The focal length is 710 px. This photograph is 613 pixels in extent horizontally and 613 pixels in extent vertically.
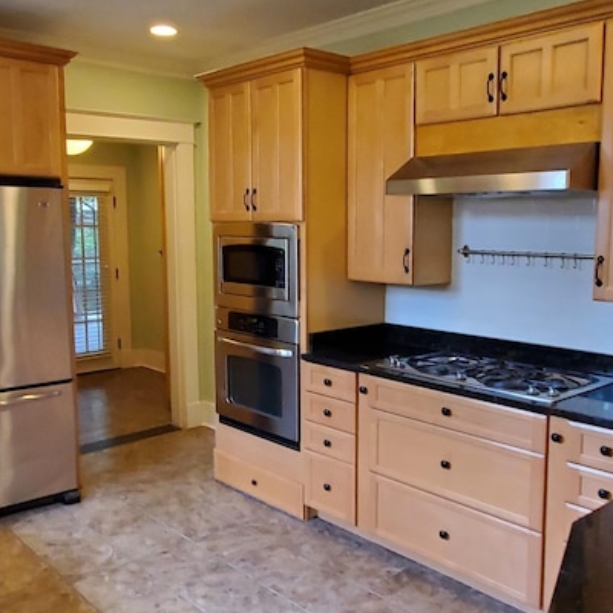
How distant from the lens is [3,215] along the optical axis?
346cm

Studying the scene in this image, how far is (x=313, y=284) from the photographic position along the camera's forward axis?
346 centimetres

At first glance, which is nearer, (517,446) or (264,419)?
(517,446)

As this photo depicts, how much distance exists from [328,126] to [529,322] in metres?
1.34

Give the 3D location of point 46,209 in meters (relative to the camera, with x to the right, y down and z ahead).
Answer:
(-1.31, -0.49, 3.59)

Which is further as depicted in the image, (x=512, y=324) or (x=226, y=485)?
(x=226, y=485)

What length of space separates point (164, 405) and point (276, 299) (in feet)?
8.80

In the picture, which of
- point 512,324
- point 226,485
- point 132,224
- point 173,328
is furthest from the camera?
point 132,224

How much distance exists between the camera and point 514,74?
9.30 feet

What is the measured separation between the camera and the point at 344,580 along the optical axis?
301cm

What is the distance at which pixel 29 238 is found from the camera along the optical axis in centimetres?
355

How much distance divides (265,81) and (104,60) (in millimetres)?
1513

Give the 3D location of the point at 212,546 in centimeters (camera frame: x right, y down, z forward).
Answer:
(-44, 113, 334)

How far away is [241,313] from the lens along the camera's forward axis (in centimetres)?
378

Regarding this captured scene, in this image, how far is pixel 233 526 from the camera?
3552 mm

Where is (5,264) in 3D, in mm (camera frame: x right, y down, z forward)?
(-1479, -208, 3487)

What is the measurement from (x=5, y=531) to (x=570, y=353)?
2.84 m

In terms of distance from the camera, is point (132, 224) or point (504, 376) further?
point (132, 224)

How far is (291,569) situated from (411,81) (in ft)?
7.37

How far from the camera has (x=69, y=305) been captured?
374 cm

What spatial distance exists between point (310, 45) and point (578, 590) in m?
3.56

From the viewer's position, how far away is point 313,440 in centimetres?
348

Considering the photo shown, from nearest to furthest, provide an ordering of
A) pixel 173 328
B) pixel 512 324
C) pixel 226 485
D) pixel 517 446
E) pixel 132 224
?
1. pixel 517 446
2. pixel 512 324
3. pixel 226 485
4. pixel 173 328
5. pixel 132 224
